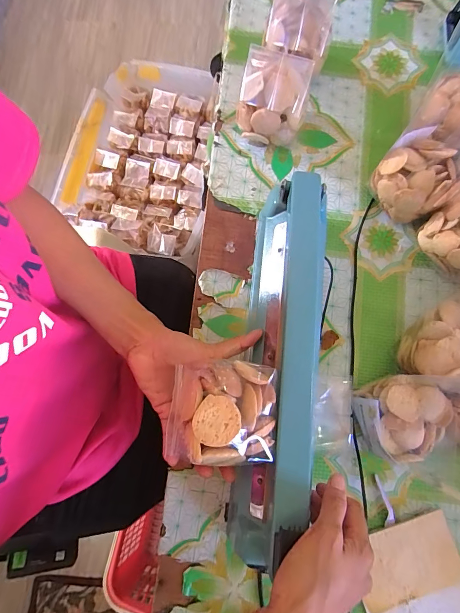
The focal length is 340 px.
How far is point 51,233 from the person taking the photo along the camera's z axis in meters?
0.34

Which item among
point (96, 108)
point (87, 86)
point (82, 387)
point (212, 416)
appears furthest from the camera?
point (87, 86)

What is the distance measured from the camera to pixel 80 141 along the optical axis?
3.540ft

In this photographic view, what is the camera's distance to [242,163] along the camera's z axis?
487 mm

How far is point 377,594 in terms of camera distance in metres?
0.35

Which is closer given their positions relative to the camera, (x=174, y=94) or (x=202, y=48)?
(x=174, y=94)

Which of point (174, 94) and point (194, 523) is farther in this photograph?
point (174, 94)

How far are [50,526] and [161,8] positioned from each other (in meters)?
1.83

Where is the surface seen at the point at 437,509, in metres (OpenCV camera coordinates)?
(0.235, 0.230, 0.364)

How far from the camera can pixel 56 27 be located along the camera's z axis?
1431mm

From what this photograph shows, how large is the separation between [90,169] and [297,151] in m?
0.81

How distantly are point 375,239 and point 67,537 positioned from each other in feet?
1.79

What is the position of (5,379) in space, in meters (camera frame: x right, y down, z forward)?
(-0.172, 0.057, 0.267)

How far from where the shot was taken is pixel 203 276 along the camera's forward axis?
17.48 inches

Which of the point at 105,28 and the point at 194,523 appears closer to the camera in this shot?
the point at 194,523

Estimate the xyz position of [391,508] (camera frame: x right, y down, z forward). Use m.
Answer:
(0.185, 0.232, 0.371)

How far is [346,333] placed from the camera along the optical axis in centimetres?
42.6

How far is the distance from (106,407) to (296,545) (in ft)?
0.90

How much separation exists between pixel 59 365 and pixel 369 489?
0.36 meters

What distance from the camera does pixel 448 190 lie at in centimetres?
38.9

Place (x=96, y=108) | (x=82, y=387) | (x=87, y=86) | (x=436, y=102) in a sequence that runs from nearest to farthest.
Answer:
(x=82, y=387) → (x=436, y=102) → (x=96, y=108) → (x=87, y=86)

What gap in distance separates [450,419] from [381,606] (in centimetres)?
21.1

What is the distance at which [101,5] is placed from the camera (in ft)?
5.09
